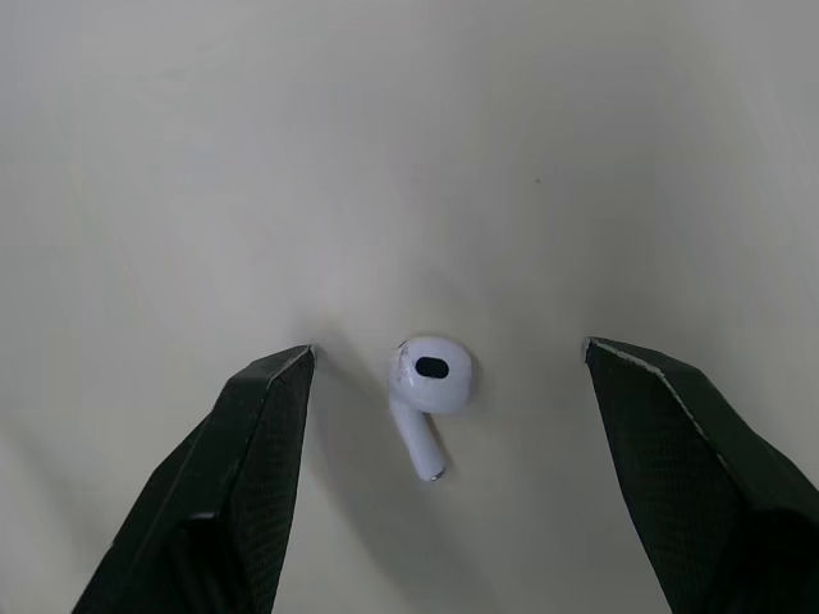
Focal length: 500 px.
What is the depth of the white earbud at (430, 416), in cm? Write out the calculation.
Physical span ≈ 3.0 cm
Endpoints: (430, 338), (430, 480)
Apparent span = 480 - 338 = 142 px
Distance from the camera = focal length · physical span / apparent span = 500 · 3.0 / 142 = 10.6 cm
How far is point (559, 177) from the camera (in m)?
0.097
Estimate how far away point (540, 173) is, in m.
0.097
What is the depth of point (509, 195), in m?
0.098
